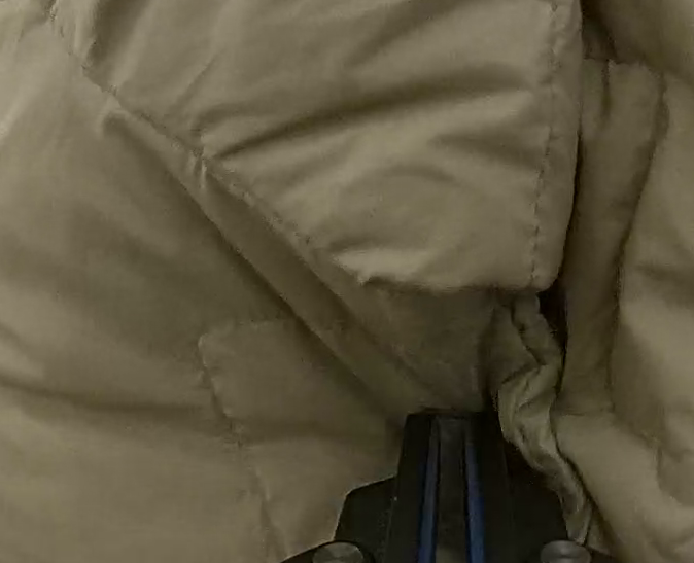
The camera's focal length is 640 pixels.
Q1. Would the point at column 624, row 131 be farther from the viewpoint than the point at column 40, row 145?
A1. no

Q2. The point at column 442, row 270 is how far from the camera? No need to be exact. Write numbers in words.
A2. eighty-five millimetres

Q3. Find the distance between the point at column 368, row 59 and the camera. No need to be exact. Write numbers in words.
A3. eighty-two millimetres

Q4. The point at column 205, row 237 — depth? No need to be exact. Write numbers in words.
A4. one hundred one millimetres

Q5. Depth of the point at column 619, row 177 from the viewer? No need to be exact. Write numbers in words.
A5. eighty-three millimetres

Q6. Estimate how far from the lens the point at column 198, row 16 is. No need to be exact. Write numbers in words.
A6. eighty-eight millimetres

